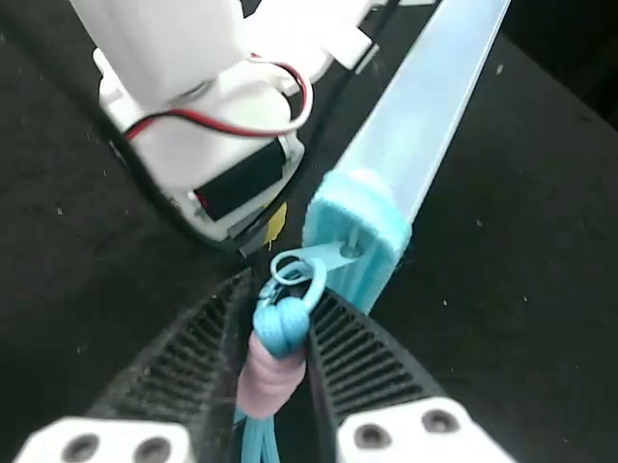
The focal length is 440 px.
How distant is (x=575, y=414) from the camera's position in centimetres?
23.1

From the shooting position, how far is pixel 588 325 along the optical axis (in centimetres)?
26.5

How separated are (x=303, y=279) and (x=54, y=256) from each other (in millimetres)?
150

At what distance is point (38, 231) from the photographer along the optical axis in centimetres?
21.6

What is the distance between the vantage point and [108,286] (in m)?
0.21

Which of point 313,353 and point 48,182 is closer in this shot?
point 313,353

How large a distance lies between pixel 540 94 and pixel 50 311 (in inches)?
16.49

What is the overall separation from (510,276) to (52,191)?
0.27 metres

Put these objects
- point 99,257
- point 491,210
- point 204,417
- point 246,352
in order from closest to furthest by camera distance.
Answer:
point 204,417, point 246,352, point 99,257, point 491,210

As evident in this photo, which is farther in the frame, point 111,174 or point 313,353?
point 111,174

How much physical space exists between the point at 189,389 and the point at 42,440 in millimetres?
25

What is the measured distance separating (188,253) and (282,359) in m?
0.13

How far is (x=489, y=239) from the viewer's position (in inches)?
11.24

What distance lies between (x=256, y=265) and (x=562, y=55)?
0.58 m

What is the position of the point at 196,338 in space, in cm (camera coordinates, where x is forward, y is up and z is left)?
(10.0, -2.5, 2.4)

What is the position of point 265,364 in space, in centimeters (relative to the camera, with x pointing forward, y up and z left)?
(11.3, -3.6, 1.0)

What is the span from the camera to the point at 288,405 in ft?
0.65

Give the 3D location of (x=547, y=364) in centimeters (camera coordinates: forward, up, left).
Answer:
(24.4, -7.6, -13.6)

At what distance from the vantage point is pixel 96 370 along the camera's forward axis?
189 mm

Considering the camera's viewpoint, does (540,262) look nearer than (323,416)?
No

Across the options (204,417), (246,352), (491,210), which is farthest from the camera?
(491,210)

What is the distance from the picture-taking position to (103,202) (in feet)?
0.77

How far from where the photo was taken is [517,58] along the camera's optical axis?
42.6cm
